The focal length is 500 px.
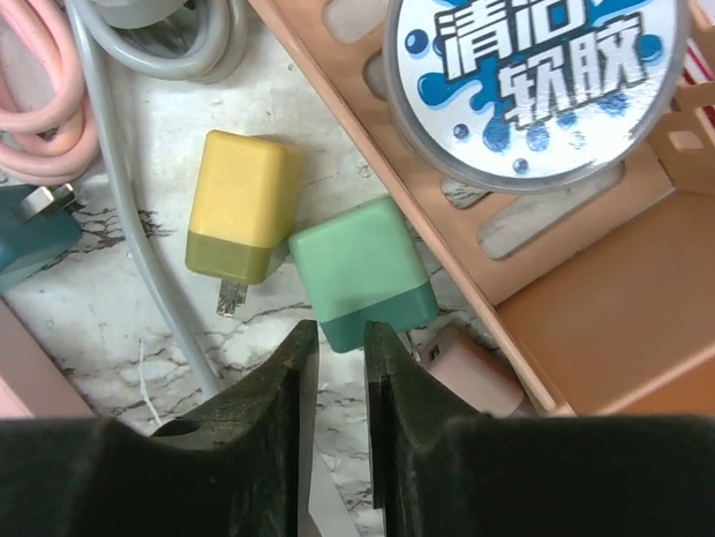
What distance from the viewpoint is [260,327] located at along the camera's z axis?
0.669 ft

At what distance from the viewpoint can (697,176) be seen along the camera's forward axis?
15.9cm

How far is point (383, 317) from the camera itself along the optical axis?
0.550ft

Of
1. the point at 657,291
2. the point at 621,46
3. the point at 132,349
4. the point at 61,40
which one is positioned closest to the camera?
the point at 621,46

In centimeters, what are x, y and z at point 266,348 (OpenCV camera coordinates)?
(-3.7, 3.3, 20.6)

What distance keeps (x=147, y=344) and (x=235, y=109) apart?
10.3cm

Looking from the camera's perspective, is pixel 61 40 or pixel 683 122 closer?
pixel 683 122

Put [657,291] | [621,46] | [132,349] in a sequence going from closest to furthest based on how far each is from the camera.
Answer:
[621,46] < [657,291] < [132,349]

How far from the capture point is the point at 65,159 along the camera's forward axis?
0.18 meters

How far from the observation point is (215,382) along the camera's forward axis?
0.21m

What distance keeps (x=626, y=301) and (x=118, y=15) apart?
0.552ft

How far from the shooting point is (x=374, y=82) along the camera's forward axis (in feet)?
0.58

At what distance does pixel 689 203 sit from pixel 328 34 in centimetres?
13.6

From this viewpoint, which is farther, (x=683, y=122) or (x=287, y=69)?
(x=287, y=69)

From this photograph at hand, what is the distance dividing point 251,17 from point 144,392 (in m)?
0.16

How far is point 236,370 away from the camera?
209mm

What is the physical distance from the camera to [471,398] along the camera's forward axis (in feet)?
0.57

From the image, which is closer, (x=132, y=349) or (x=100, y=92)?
(x=100, y=92)

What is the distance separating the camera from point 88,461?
0.03 m

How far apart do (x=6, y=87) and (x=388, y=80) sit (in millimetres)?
153

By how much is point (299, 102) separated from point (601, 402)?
0.456ft

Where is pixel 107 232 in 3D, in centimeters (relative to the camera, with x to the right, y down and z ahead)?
(-9.9, -1.4, 19.9)

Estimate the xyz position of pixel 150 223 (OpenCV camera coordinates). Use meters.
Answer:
(-0.081, -0.018, 0.197)
